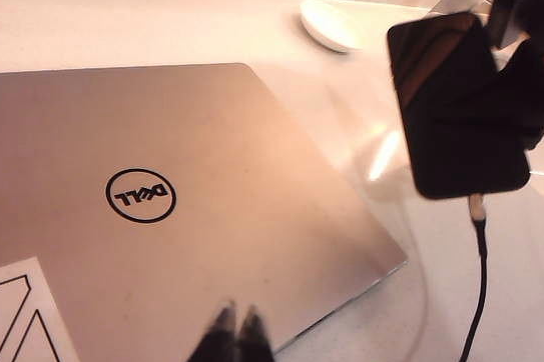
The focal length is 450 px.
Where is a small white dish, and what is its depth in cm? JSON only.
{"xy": [331, 26], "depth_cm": 61.9}
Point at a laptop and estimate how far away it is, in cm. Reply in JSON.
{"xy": [164, 190], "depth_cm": 27.8}
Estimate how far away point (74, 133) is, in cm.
27.8
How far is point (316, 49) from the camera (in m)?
0.562
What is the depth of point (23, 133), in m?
0.262
